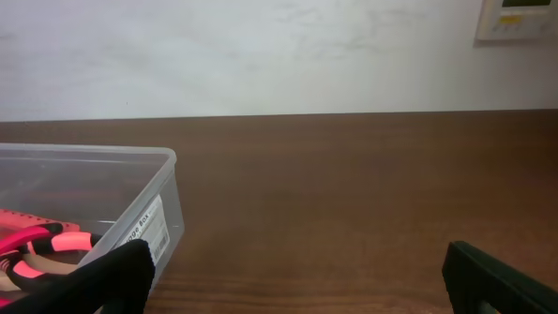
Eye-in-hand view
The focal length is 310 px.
Prompt: What is the projected distance from the fingertips to the pliers along the approach direction? Answer in a sentence.
Response: I'd say 15.3 centimetres.

Prompt: Sideways move to line up with the pliers, please. Answer in a sentence.
Response: My estimate is 24.5 centimetres to the left.

